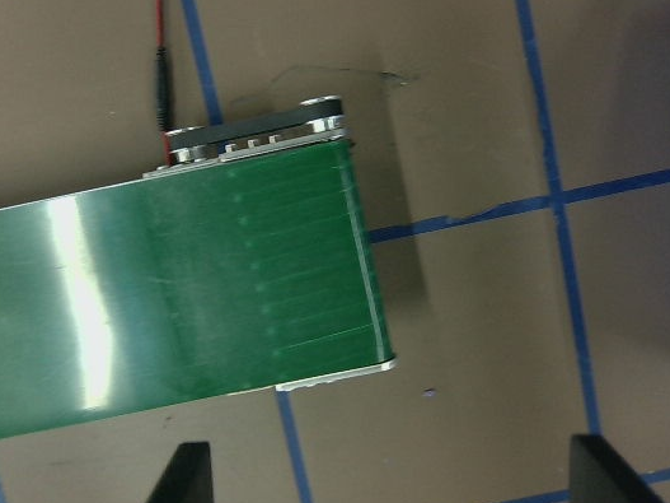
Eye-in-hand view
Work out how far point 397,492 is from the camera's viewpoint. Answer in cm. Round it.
48
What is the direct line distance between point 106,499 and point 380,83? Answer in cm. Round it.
40
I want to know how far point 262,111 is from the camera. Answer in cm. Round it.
43
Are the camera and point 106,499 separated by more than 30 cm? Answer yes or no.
Yes.
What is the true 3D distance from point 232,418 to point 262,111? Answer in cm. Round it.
24
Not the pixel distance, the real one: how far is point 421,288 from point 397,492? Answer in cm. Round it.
17
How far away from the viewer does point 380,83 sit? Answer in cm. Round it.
43
